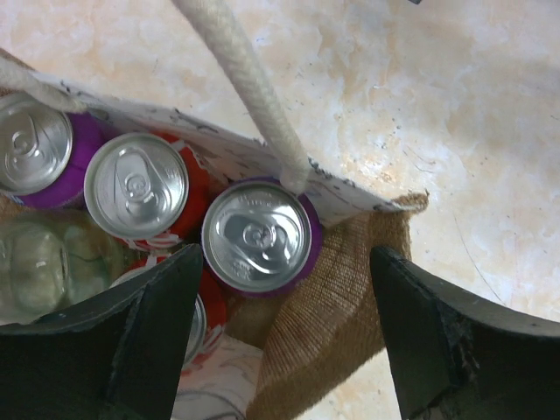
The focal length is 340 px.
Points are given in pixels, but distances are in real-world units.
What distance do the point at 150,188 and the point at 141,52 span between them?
0.191 metres

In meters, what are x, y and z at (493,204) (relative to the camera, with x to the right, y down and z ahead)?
(0.171, -0.005, 0.276)

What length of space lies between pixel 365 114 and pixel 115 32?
232 millimetres

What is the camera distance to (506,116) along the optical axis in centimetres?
28.1

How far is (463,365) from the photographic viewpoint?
0.232 feet

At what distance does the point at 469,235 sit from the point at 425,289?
0.694 feet

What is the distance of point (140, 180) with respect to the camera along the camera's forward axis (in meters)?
0.170

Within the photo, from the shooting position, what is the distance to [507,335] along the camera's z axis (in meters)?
0.057

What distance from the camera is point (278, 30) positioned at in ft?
0.967

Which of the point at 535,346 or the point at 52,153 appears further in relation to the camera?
the point at 52,153

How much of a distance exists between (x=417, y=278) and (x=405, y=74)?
0.777ft

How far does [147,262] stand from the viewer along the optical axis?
17.3cm

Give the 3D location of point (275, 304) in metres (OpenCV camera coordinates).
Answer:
(-0.007, 0.075, 0.271)

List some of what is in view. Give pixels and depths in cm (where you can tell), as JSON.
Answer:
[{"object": "purple can", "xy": [256, 236], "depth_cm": 16.7}, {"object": "red can", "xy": [136, 185], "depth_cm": 17.0}, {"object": "canvas bag", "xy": [332, 306]}]

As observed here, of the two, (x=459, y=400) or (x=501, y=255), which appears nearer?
(x=459, y=400)

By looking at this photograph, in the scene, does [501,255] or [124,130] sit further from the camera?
[501,255]

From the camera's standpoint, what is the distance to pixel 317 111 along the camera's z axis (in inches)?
11.33

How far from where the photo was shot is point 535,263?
0.888 feet
